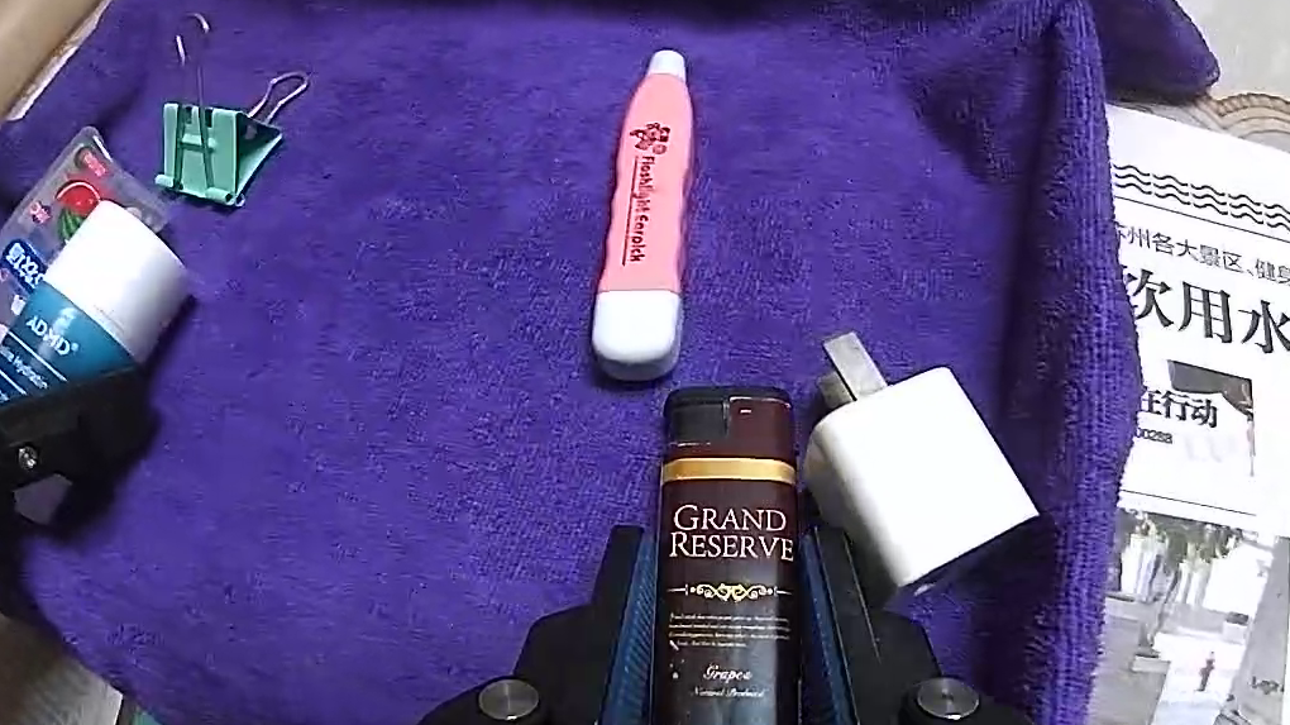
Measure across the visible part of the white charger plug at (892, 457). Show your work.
Physical span ≈ 2.8 cm
Edge pixels: (814, 501), (975, 411)
Span in pixels = √((975 - 814)² + (501 - 411)²) = 184 px
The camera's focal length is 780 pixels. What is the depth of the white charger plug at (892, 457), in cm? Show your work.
Distance = focal length · physical span / span in pixels = 780 · 2.8 / 184 = 11.9 cm
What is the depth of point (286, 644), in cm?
12.6
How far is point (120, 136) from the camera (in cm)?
21.1
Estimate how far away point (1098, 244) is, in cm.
12.1
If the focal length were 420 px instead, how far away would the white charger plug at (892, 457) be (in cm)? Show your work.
Distance = focal length · physical span / span in pixels = 420 · 2.8 / 184 = 6.4 cm
